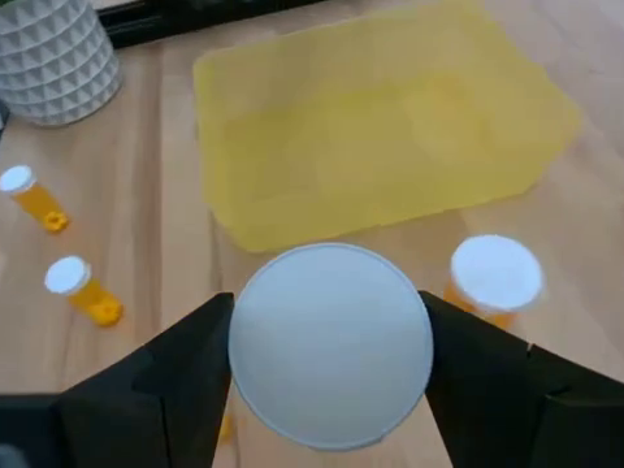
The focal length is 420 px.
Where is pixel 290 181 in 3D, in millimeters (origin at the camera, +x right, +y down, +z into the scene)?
(-19, -45, 361)

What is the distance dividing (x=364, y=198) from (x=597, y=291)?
0.532 feet

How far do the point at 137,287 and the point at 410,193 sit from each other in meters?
0.214

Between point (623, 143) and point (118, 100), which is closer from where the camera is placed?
point (623, 143)

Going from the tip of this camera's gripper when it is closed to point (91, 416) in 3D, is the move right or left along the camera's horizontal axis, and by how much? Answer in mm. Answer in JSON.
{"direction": "left", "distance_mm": 24}

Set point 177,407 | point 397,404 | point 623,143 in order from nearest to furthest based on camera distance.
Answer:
point 177,407 → point 397,404 → point 623,143

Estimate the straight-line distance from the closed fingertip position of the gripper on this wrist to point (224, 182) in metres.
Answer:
0.237

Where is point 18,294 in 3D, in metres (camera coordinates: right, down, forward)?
(-0.236, 0.049, 0.319)

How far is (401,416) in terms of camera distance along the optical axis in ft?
0.287

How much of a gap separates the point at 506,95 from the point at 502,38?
4.6 cm

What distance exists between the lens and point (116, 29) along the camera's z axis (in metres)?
0.502

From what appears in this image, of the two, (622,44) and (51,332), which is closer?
(51,332)

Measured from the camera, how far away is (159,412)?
56 mm

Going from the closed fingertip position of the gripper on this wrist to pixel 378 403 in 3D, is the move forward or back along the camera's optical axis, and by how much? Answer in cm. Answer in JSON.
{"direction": "back", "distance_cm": 2.2}

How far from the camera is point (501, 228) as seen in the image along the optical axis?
0.320m

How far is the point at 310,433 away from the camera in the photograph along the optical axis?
87 millimetres

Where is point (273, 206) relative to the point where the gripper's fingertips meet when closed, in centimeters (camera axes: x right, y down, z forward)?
(-2.7, -3.7, 16.3)

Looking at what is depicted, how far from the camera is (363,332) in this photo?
0.304 ft

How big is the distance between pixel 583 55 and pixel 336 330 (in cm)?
45.8

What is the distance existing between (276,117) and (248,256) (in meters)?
0.157

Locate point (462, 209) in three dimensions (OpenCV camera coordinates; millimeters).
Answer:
(114, -18, 331)

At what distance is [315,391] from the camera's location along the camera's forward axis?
3.50 inches

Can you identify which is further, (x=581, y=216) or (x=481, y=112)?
(x=481, y=112)

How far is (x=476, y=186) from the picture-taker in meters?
0.309

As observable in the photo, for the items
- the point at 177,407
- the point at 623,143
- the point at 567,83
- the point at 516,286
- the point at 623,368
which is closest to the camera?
the point at 177,407

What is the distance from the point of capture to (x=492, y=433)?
2.85 inches

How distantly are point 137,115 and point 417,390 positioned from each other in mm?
433
